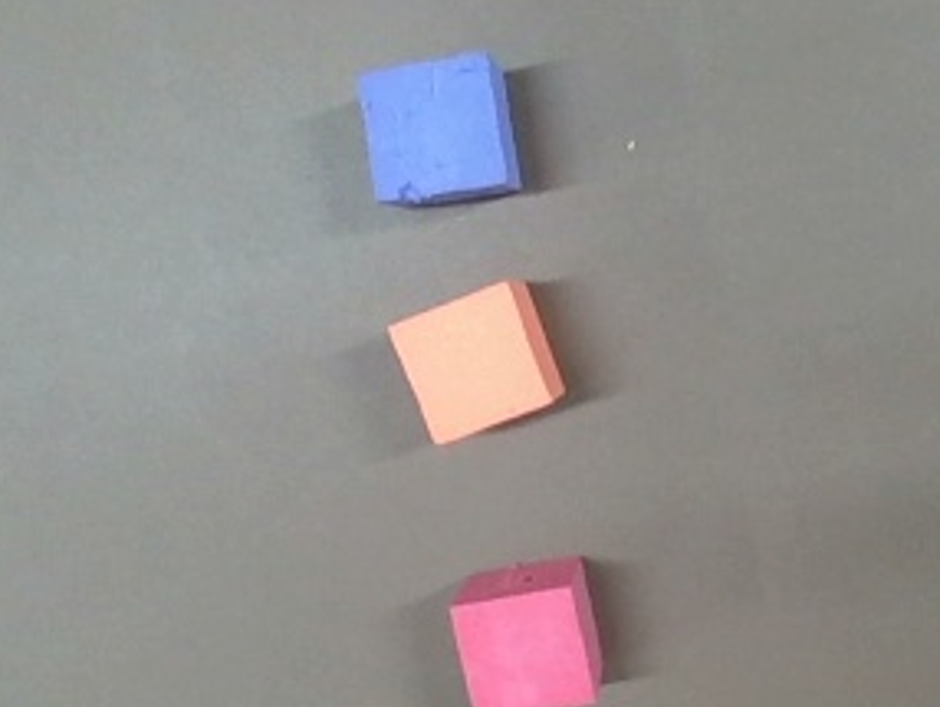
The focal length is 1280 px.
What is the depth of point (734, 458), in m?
0.641
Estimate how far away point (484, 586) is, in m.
0.637
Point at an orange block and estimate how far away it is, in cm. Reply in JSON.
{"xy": [478, 360], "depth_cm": 58.1}
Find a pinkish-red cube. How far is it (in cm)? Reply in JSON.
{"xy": [520, 616], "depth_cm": 60.6}
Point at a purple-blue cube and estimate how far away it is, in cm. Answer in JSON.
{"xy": [442, 146], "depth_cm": 57.5}
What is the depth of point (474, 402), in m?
0.584
